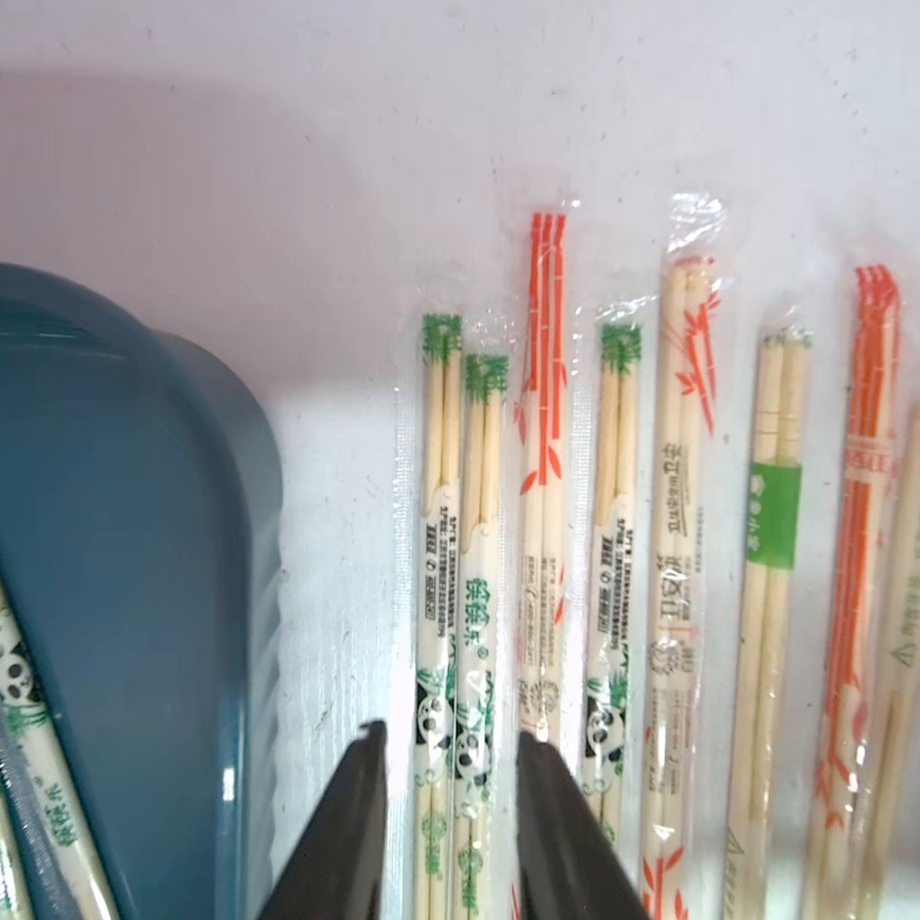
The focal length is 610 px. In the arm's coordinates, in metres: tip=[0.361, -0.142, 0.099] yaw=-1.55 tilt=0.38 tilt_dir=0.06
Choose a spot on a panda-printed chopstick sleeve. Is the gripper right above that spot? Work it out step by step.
Panda-printed chopstick sleeve: at (480, 614)
Spot straight below the gripper: (448, 594)
Error right in the picture ≈ 0.010 m
Error up in the picture ≈ -0.005 m
Picture right, in the arm's axes = (cos(yaw), sin(yaw)) = (cos(-1.55), sin(-1.55)) = (0.021, -1.000)
Picture up, in the arm's axes = (-sin(yaw), cos(yaw)) = (1.000, 0.021)
Move = error right × picture right + error up × picture up = 0.010 × (0.021, -1.000) + (-0.005) × (1.000, 0.021) = (-0.005, -0.010) m
Target = tip + move = (0.361, -0.142) + (-0.005, -0.010) = (0.356, -0.152) m
Distance to move = √((-0.005)² + (-0.010)²) = 0.011 m
Lined up (within 0.02 m)? 0.011 < 0.02, so yes
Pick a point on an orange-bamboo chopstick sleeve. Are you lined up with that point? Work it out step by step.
Orange-bamboo chopstick sleeve: at (675, 594)
Spot straight below the gripper: (448, 594)
Error right in the picture ≈ 0.064 m
Error up in the picture ≈ 0.001 m
Picture right, in the arm's axes = (cos(yaw), sin(yaw)) = (cos(-1.55), sin(-1.55)) = (0.021, -1.000)
Picture up, in the arm's axes = (-sin(yaw), cos(yaw)) = (1.000, 0.021)
Move = error right × picture right + error up × picture up = 0.064 × (0.021, -1.000) + 0.001 × (1.000, 0.021) = (0.002, -0.064) m
Target = tip + move = (0.361, -0.142) + (0.002, -0.064) = (0.363, -0.206) m
Distance to move = √(0.002² + (-0.064)²) = 0.064 m
Lined up (within 0.02 m)? 0.064 ≥ 0.02, so no
